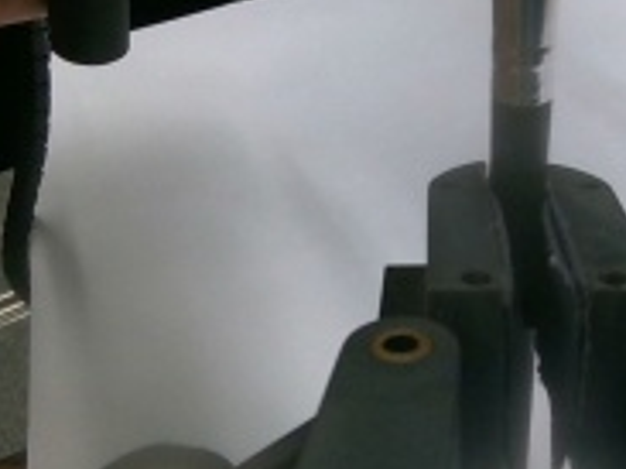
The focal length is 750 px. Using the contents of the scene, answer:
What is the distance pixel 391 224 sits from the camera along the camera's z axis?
0.306 m

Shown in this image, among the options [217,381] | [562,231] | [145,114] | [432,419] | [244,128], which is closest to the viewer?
[432,419]

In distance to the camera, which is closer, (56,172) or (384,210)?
(384,210)

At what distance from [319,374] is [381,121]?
0.504 ft

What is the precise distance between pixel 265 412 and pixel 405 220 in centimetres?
9.8

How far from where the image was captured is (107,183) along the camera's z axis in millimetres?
381

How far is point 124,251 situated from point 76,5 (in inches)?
4.49

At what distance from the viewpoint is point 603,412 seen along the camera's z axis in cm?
7.5

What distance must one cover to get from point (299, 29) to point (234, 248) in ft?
0.659

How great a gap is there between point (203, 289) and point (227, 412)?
6.2 cm

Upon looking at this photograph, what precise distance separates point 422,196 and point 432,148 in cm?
3.4

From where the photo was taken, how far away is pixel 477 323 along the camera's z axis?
0.076 m

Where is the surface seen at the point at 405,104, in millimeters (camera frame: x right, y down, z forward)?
(47, -66, 373)

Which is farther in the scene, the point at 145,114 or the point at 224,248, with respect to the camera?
the point at 145,114

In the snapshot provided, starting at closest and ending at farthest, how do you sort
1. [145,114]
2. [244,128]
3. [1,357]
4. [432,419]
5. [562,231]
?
[432,419] < [562,231] < [244,128] < [145,114] < [1,357]

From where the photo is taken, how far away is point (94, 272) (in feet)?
1.086

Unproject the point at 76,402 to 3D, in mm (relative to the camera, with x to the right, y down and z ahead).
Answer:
(-78, 57, 277)

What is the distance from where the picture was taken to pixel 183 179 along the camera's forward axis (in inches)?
14.44

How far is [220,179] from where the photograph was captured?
0.359 m

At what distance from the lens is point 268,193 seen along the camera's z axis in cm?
34.3

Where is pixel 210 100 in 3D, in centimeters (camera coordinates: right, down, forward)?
(-5.5, -7.4, 42.2)

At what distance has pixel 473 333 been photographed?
0.250ft
